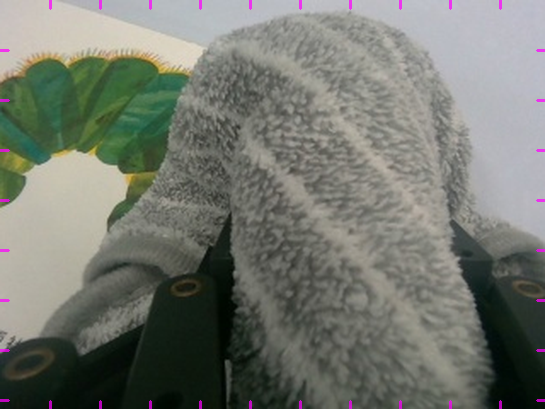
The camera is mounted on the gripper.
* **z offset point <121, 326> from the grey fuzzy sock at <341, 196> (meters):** 0.026
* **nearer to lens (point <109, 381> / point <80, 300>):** point <109, 381>
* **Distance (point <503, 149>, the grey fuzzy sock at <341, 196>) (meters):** 0.113
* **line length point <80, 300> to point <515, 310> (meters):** 0.090
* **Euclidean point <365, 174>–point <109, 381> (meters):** 0.057
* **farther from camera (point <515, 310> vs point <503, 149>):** point <503, 149>
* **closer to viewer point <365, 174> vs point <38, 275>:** point <365, 174>
